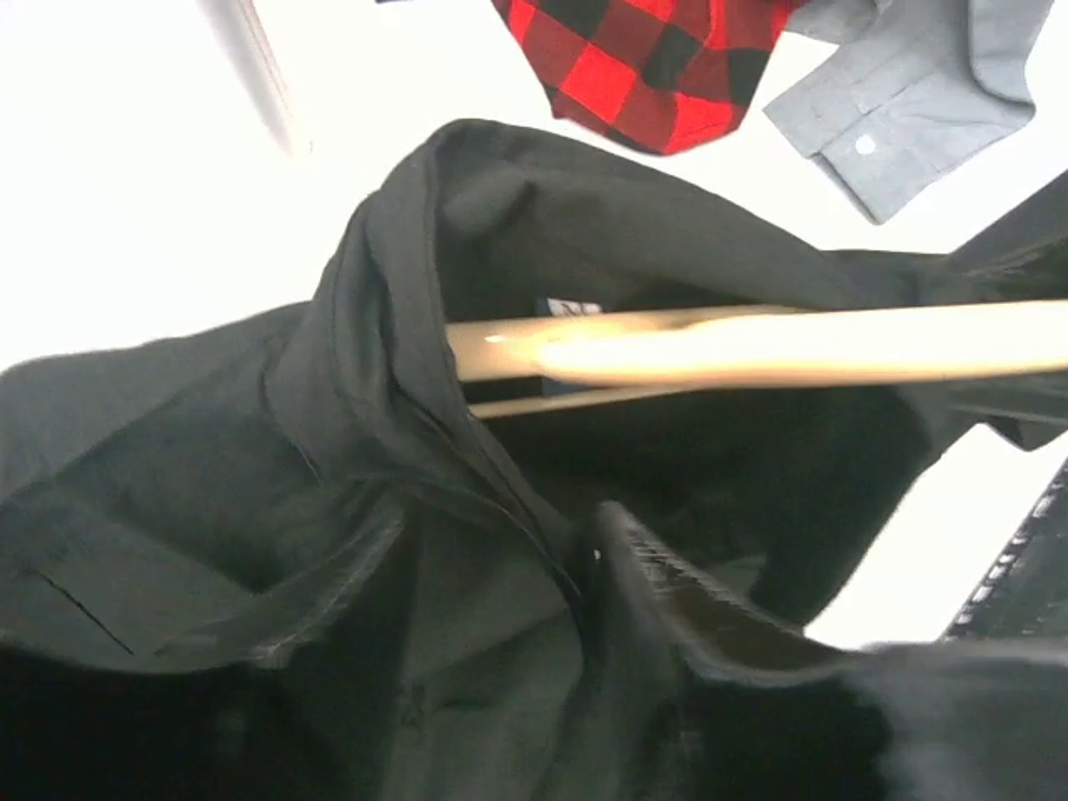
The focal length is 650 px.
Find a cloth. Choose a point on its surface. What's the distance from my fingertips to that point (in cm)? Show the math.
Where the fingertips would meet: pixel (506, 515), depth ≈ 14.8 cm
Cloth: pixel (921, 90), depth ≈ 44.1 cm
Forward = object depth - fingertip depth = 44.1 - 14.8 = 29.3 cm
Right of the fingertips ≈ 26.9 cm
Down from the fingertips ≈ -24.1 cm
Distance = √(forward² + right² + down²) = √(29.3² + 26.9² + (-24.1)²) = 46.5 cm
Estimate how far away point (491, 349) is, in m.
0.123
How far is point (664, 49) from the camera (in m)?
0.411
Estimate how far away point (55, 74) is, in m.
0.413
